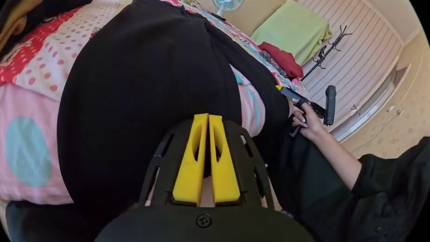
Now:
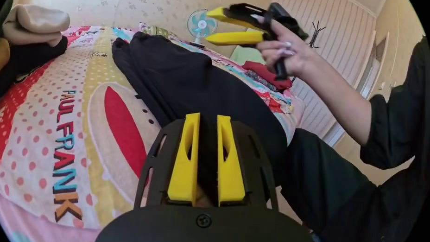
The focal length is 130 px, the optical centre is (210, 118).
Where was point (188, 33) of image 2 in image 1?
[211, 3]
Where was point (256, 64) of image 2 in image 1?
[273, 47]
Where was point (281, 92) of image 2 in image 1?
[291, 79]
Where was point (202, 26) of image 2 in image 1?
[227, 0]
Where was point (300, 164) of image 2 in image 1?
[289, 144]
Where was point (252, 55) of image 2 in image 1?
[272, 39]
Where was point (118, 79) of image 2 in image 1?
hidden
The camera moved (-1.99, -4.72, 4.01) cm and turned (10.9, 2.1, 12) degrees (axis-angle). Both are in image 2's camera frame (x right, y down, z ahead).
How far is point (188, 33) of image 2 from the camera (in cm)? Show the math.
In image 1: (211, 3)
Lens distortion: too large to triangulate
Depth by eye ≈ 158.0 cm
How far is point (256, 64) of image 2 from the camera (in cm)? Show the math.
In image 1: (273, 47)
Lens distortion: too large to triangulate
Depth by eye ≈ 98.9 cm
